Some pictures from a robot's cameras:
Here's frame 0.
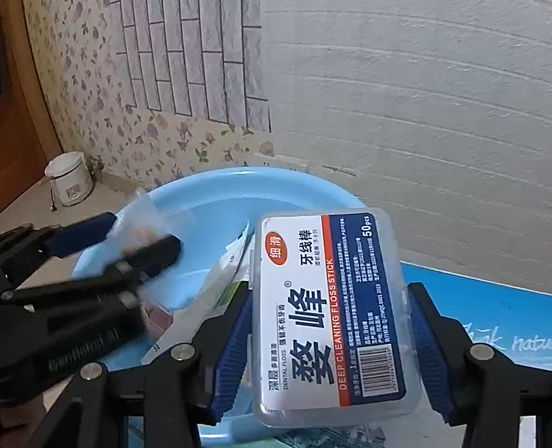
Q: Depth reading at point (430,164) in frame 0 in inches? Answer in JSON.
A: {"result_in": 26.5}
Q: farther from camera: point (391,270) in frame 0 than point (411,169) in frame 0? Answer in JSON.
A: {"result": false}
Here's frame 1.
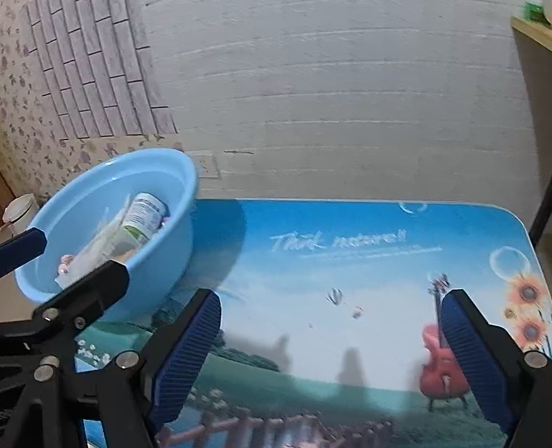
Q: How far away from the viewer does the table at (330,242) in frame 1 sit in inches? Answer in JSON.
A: {"result_in": 14.5}
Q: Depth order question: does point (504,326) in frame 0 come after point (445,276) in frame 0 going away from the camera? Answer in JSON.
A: {"result": false}
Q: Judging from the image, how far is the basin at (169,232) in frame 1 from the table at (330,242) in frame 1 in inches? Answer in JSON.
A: {"result_in": 7.0}
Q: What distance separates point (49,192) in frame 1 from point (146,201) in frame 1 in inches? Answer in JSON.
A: {"result_in": 59.2}
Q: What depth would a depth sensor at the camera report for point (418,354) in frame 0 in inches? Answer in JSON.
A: {"result_in": 3.5}
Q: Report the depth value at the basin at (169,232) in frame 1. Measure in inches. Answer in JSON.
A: {"result_in": 11.0}
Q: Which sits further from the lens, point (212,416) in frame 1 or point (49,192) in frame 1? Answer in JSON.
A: {"result": "point (49,192) in frame 1"}
